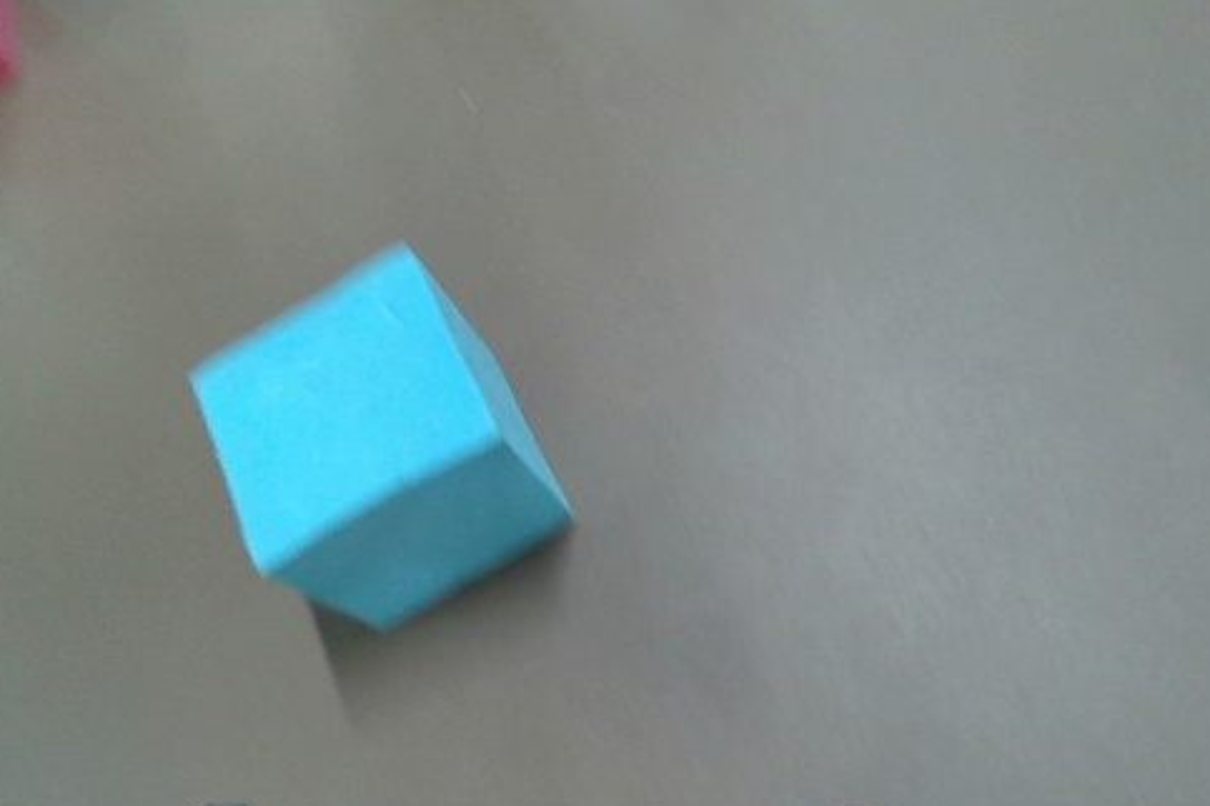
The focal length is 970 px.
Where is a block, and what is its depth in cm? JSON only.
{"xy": [379, 439], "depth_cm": 22.3}
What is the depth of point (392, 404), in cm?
22.5
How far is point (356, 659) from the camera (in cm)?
27.0
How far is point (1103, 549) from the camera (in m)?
0.233
